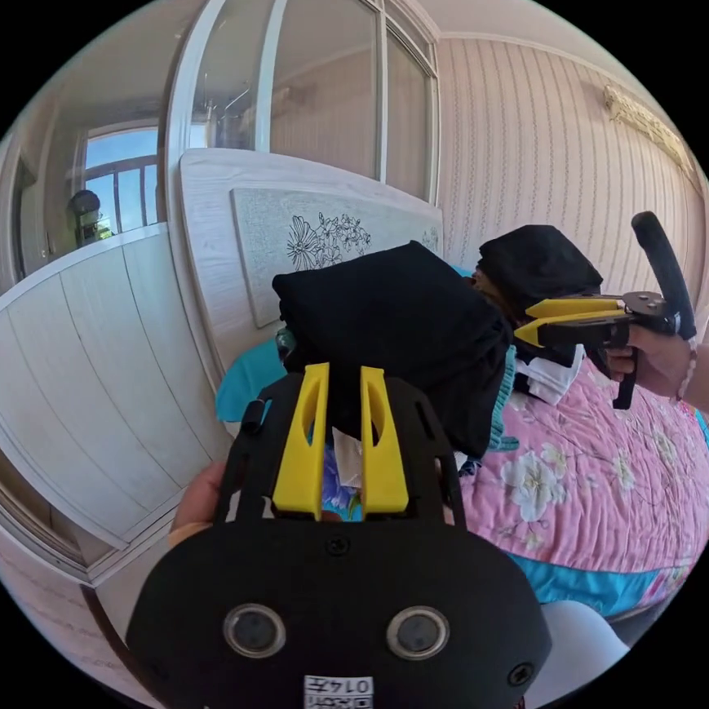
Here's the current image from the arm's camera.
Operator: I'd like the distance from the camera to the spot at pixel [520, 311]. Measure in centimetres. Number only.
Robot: 51.6
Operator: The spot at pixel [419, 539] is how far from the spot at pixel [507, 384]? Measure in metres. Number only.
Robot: 0.454
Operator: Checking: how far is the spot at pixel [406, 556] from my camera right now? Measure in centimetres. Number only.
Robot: 4.2
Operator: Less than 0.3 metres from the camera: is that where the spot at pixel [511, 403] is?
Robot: nope
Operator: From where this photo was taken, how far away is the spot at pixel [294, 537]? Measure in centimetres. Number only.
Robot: 4.5
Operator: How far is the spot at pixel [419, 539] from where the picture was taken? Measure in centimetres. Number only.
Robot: 4.5
